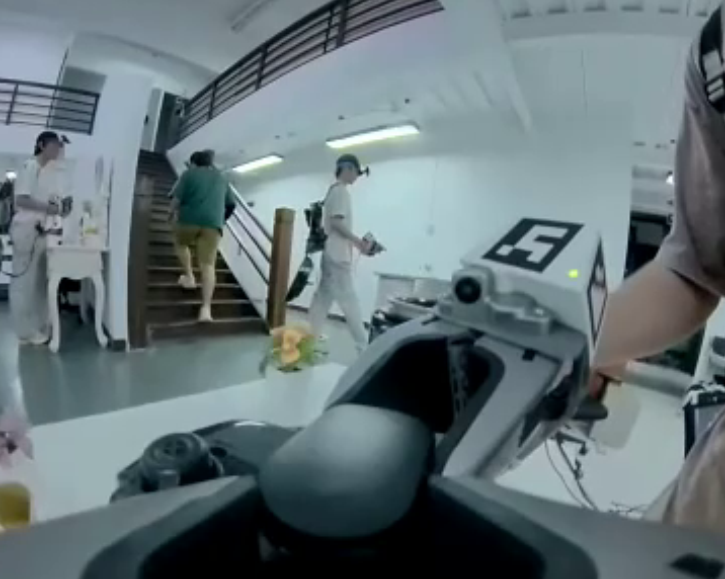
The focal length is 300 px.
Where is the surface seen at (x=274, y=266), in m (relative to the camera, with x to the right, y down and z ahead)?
(-0.868, -0.242, 2.952)

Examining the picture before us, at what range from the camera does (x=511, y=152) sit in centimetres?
289.6

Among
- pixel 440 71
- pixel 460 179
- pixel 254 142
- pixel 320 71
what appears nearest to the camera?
pixel 440 71

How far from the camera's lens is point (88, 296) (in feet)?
7.585

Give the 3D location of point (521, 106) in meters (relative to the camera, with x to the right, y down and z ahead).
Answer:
(1.400, -1.639, 2.398)

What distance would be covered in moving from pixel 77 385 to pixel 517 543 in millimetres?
2031

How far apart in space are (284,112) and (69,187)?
276.6 centimetres

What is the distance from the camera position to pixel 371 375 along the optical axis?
0.575ft

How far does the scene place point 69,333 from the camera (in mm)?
1934

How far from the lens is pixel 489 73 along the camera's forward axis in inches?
92.47

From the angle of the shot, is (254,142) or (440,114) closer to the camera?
(440,114)

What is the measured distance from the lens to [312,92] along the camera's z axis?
302.1 centimetres

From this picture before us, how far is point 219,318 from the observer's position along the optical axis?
2.782 metres

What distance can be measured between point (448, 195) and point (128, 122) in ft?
10.014

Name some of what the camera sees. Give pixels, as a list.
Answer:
- staircase (197, 262)

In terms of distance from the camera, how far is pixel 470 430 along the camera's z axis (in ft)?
0.396

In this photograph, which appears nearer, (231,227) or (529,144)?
(529,144)

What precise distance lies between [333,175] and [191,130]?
2937mm
